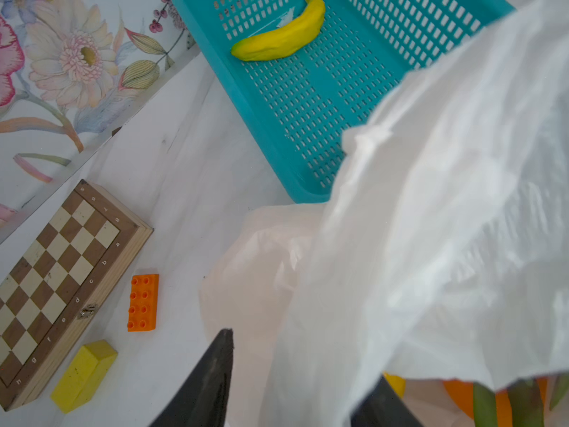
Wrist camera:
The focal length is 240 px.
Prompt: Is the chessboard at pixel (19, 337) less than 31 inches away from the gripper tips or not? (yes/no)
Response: yes

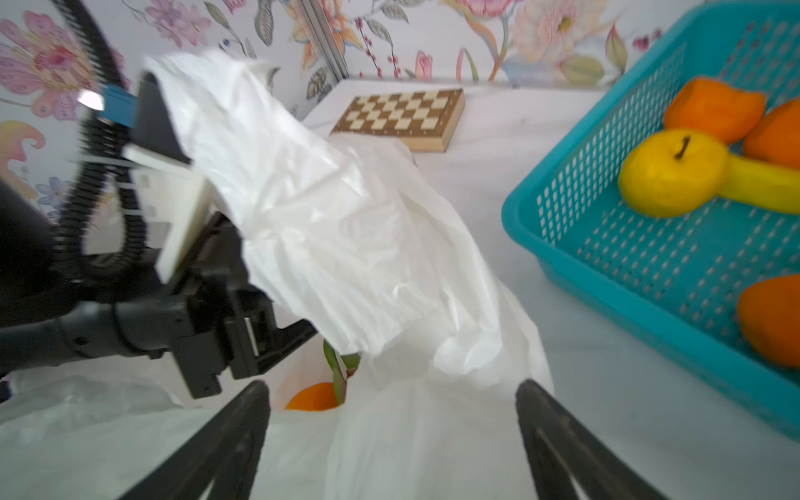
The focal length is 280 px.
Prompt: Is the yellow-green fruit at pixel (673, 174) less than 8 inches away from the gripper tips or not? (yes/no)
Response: no

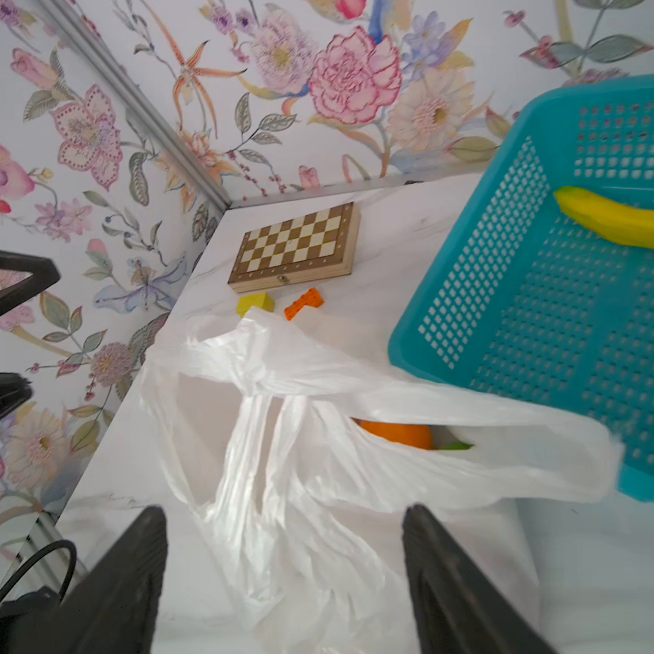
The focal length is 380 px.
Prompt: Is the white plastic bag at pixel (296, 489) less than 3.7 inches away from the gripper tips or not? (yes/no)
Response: no

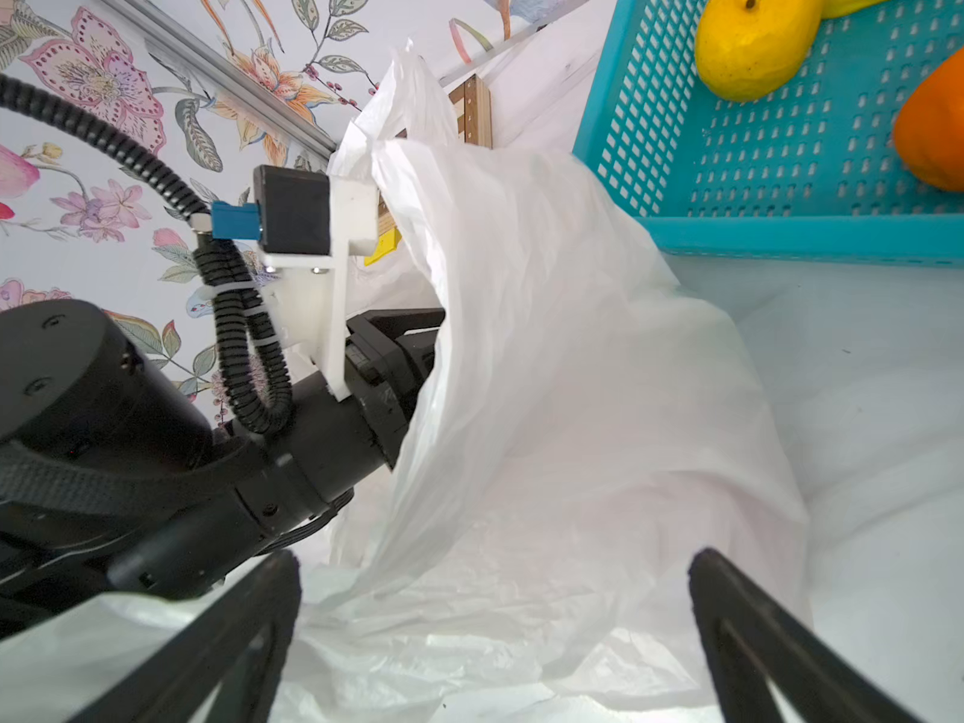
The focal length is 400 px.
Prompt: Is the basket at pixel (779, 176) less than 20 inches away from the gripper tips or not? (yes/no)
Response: yes

